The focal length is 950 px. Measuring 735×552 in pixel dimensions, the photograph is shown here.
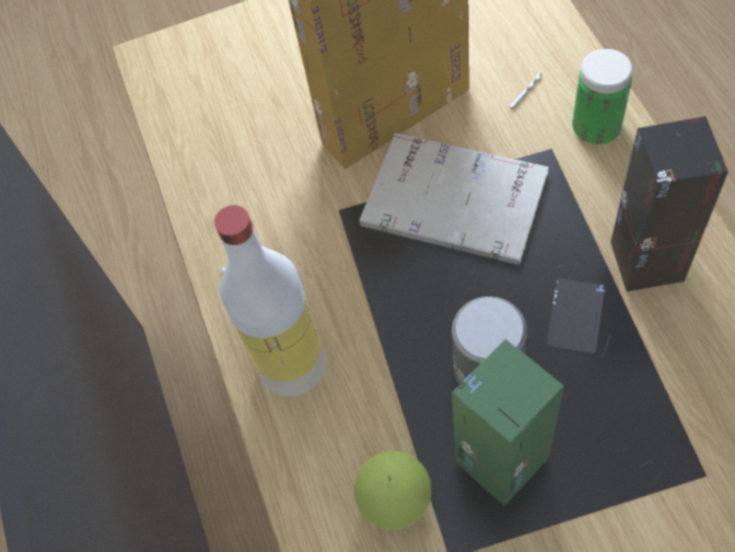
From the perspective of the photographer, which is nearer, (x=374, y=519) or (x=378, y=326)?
(x=374, y=519)

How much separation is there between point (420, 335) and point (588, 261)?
0.215 meters

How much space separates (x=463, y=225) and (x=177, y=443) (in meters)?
0.944

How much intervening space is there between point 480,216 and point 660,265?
0.711ft

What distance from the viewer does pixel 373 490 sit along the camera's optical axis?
36.02 inches

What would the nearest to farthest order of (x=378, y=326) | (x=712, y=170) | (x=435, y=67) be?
1. (x=712, y=170)
2. (x=378, y=326)
3. (x=435, y=67)

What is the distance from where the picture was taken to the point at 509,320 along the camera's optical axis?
940 millimetres

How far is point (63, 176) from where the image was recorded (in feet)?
7.151

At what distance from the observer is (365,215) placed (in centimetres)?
113.5

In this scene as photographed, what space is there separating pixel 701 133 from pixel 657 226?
0.102 metres

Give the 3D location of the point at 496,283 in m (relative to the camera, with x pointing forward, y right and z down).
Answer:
(1.086, 0.148, 0.008)

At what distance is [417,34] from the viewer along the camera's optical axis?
3.534 feet

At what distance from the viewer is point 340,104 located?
42.68 inches

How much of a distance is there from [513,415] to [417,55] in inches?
19.18

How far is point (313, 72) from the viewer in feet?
3.488

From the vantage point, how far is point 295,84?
1.260 meters

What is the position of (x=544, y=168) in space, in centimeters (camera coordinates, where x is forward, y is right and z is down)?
(114.2, 21.4, -13.1)

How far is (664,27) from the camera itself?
87.42 inches

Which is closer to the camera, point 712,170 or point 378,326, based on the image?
point 712,170

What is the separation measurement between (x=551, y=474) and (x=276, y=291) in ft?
1.142

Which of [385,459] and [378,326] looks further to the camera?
[378,326]

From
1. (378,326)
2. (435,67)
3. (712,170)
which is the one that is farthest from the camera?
(435,67)

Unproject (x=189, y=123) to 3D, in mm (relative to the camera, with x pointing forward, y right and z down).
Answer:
(1245, -232, -199)
